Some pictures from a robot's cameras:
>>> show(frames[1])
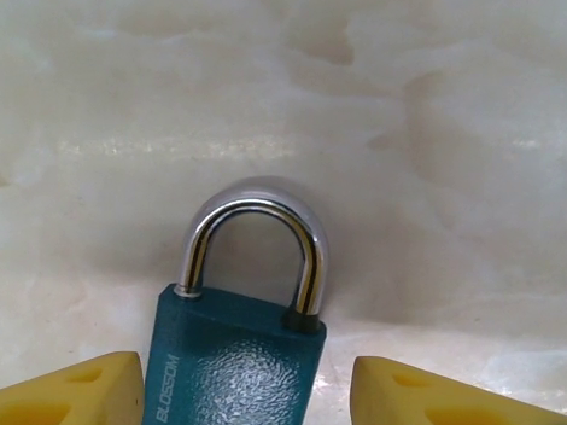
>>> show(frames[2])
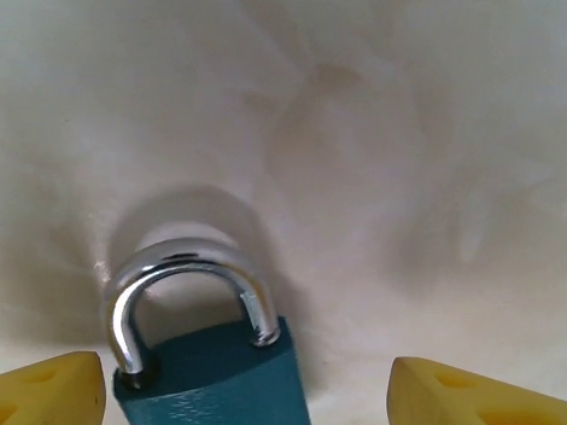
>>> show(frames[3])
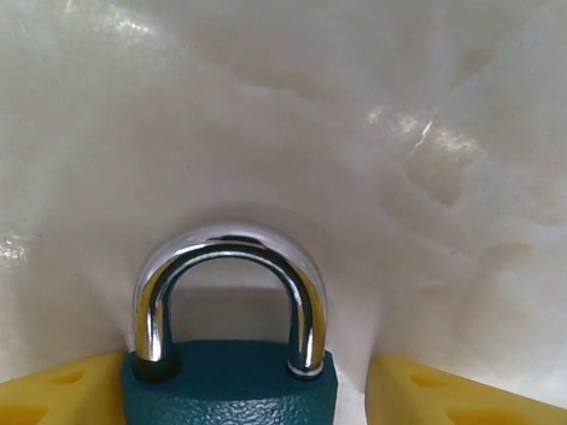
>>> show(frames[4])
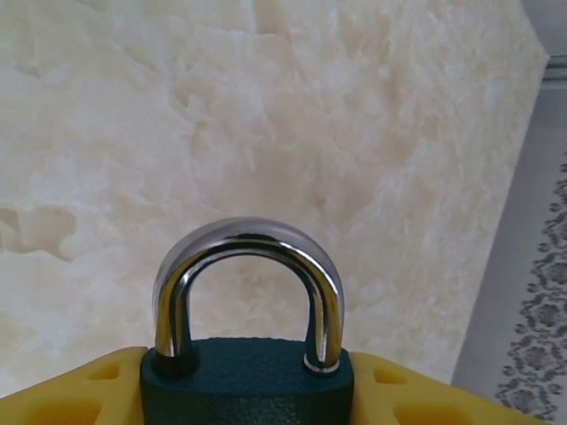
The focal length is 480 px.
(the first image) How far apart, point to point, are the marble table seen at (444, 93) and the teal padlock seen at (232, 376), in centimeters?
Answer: 7.3
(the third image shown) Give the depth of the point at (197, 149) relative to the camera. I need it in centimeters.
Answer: 7.4
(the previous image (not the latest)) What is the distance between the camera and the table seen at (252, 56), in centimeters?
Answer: 6.9
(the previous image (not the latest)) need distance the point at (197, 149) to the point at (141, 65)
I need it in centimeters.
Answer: 1.5
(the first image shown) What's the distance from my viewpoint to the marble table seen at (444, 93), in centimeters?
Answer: 9.8
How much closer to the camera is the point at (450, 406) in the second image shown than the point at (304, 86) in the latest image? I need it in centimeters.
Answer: 27.5
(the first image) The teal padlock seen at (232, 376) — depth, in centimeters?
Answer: 10.2
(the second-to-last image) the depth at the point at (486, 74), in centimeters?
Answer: 7.4
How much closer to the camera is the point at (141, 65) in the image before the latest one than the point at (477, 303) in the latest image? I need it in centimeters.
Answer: 62.0
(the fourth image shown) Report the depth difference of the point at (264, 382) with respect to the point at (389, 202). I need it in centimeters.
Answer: -37.9
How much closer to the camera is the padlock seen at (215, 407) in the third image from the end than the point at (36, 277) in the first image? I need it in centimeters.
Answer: 2.5
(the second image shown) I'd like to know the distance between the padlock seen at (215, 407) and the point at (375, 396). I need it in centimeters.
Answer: 5.3
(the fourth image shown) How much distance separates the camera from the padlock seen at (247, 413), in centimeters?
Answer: 7.8
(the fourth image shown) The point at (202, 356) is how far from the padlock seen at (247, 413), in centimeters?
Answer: 1.4
